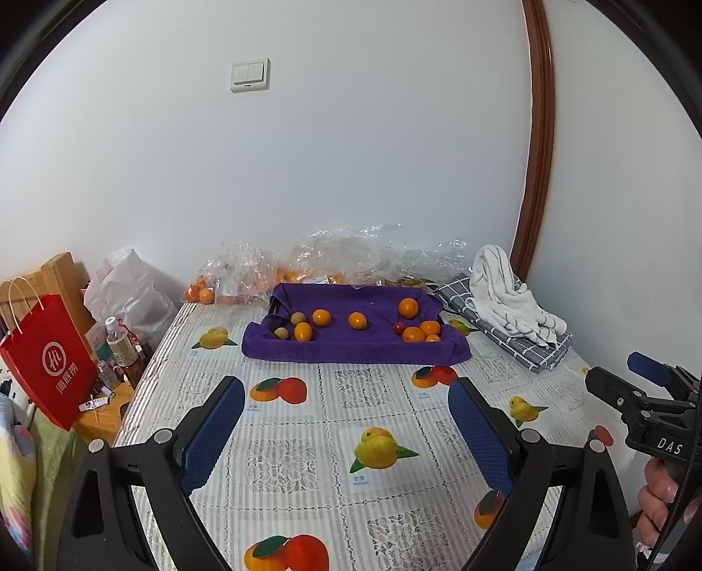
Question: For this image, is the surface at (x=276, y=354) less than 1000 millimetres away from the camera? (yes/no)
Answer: yes

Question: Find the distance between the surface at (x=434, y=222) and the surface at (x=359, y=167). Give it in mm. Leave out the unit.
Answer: 247

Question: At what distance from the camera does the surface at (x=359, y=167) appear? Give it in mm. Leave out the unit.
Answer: 578

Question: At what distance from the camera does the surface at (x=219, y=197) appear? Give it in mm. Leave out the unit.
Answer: 561

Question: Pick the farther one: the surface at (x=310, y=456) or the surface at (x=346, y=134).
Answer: surface at (x=346, y=134)

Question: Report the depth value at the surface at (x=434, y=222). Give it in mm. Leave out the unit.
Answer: 674

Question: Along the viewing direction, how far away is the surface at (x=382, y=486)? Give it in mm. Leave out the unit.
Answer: 251

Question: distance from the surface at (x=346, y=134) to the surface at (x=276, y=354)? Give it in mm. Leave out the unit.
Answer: 495

